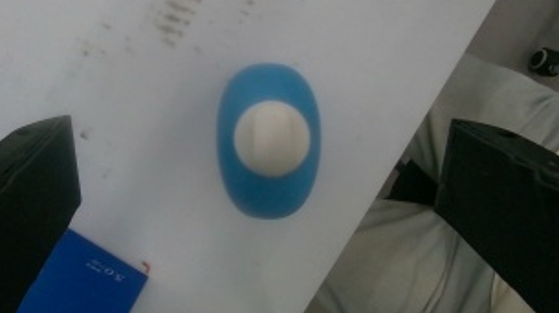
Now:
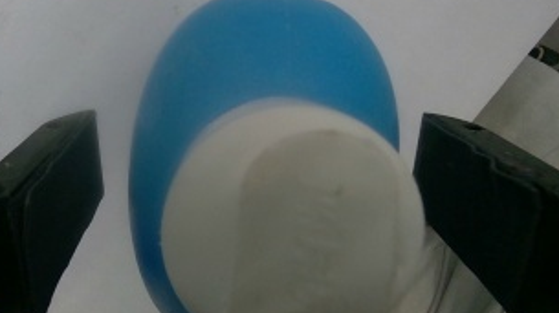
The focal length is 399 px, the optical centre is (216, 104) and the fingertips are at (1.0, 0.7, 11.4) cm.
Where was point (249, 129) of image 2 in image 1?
[250, 111]
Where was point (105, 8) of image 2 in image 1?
[173, 70]
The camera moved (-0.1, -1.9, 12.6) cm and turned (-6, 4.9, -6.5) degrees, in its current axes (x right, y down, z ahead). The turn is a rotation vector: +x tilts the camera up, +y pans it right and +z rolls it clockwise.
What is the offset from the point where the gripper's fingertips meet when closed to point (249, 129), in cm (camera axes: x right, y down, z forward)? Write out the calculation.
Match in image 1: (250, 111)
Lens distortion: small
Without the rotation = (250, 111) rotated by (6, -4.9, 6.5) degrees = (217, 71)
Disparity in y = 71 - 129 = -58 px
Pixels from centre = 71 - 104 = -33 px
Depth = (focal length × move down - pixels from centre × move ahead) / disparity = (399 × (-1.9) - (-33) × 12.6) / (-58) = (-758.1 - (-415.8)) / (-58) = -342.3 / (-58) = 5.9 cm
Right of the camera = (x - centre x) × depth / focal length = (249 - 216) × 5.9 / 399 = 0.5 cm
Down from the camera = (y - centre y) × depth / focal length = (129 - 104) × 5.9 / 399 = 0.4 cm
From the fingertips = (right, down, depth) - fingertips = (0.5, 0.4, 5.9) - (1.0, 0.7, 11.4) = (-0.5, -0.3, -5.5) cm
Is that point where the fingertips would close? no
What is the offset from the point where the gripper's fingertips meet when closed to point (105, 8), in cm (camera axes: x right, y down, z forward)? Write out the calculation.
Match in image 1: (173, 70)
Lens distortion: small
Without the rotation = (173, 70) rotated by (6, -4.9, 6.5) degrees = (144, 20)
Disparity in x = 144 - 105 = 39 px
Pixels from centre = 144 - 216 = -72 px
Depth = (focal length × move right - pixels from centre × move ahead) / disparity = (399 × (-0.1) - (-72) × 12.6) / 39 = (-39.9 - (-907.2)) / 39 = 867.3 / 39 = 22.2 cm
Right of the camera = (x - centre x) × depth / focal length = (105 - 216) × 22.2 / 399 = -6.2 cm
Down from the camera = (y - centre y) × depth / focal length = (8 - 104) × 22.2 / 399 = -5.3 cm
From the fingertips = (right, down, depth) - fingertips = (-6.2, -5.3, 22.2) - (1.0, 0.7, 11.4) = (-7.2, -6.0, 10.8) cm
Is that point where the fingertips would close? no
